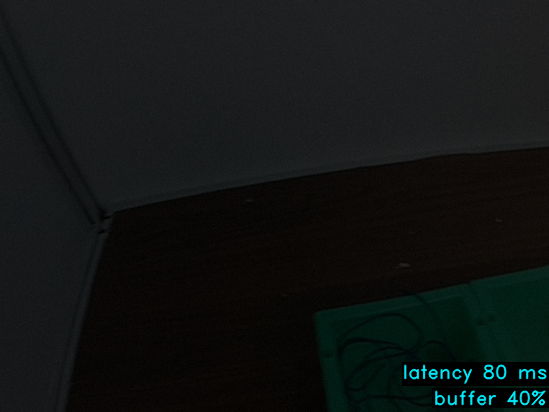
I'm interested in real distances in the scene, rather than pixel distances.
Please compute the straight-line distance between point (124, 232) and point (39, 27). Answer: About 292mm
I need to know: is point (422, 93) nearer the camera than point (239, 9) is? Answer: No
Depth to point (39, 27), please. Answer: About 395mm
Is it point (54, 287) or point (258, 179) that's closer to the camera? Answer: Point (54, 287)
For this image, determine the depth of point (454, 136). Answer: About 532mm
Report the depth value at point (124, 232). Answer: About 510mm
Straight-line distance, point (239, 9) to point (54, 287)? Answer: About 402mm
